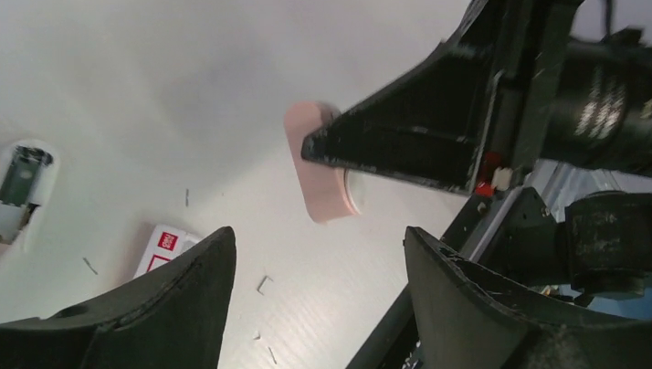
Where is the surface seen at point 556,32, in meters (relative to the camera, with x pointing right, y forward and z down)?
(0.091, 0.155, -0.060)

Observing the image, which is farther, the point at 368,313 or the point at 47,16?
the point at 368,313

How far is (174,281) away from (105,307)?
0.060 feet

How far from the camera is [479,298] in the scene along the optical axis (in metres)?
0.080

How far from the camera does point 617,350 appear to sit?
0.148 ft

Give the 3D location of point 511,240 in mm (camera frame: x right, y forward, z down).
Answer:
(198, 417, 60)

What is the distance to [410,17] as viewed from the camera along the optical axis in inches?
18.08

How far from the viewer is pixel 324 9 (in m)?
0.390

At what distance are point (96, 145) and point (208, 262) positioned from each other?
188mm

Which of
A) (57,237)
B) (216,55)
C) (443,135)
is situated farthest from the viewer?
(216,55)

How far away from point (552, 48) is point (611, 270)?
0.247 metres

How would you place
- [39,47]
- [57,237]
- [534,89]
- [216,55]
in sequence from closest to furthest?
[534,89] < [57,237] < [39,47] < [216,55]

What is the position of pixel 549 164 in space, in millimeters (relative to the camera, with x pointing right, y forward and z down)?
(303, 532, -26)

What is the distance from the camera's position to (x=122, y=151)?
259 mm

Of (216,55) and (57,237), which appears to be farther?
(216,55)

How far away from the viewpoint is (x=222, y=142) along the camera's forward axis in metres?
0.297

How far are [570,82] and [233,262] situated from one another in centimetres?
15.6

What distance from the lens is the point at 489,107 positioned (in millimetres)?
164

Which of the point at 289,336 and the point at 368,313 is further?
the point at 368,313

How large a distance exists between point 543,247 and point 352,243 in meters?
0.194

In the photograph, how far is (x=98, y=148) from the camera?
252 mm

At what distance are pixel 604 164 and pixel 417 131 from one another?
0.087m

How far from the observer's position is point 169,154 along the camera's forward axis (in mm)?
274
